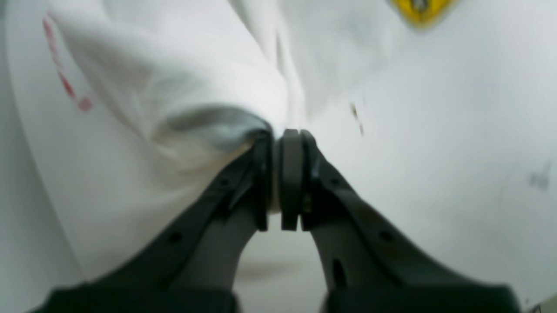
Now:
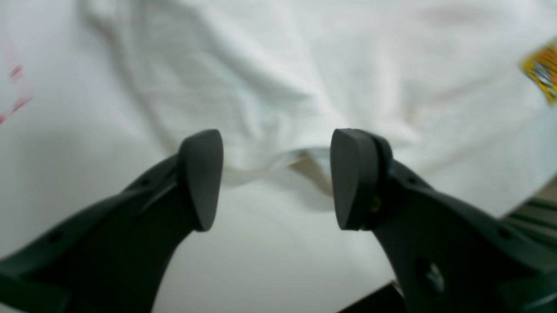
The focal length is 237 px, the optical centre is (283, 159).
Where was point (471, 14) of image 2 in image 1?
out of view
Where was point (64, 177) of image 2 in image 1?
[131, 149]
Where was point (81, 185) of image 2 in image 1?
[143, 158]
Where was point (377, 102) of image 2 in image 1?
[487, 65]
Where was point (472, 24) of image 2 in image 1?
out of view
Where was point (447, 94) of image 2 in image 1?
out of view
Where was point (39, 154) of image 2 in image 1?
[114, 128]
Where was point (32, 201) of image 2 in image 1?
[112, 168]
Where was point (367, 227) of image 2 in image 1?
on the gripper
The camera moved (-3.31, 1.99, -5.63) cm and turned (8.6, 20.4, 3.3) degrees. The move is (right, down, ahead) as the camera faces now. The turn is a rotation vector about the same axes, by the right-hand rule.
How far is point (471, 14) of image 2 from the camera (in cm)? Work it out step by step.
Same point in image 1: out of view, so can't triangulate
Estimated depth: about 24.2 cm
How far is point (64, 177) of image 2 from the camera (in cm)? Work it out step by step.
Same point in image 1: (131, 149)
Lens distortion: small
Without the rotation = (131, 149) rotated by (-8.6, -20.4, -3.3) degrees = (-34, 204)
Shift in x = -34 - 64 = -98 px
Pixels from centre = -34 - 283 = -317 px
Depth = (focal length * move right - pixels from centre * move ahead) / shift = (237 * (-3.31) - (-317) * (-5.63)) / (-98) = (-784.47 - 1784.71) / (-98) = -2569.18 / (-98) = 26.2 cm
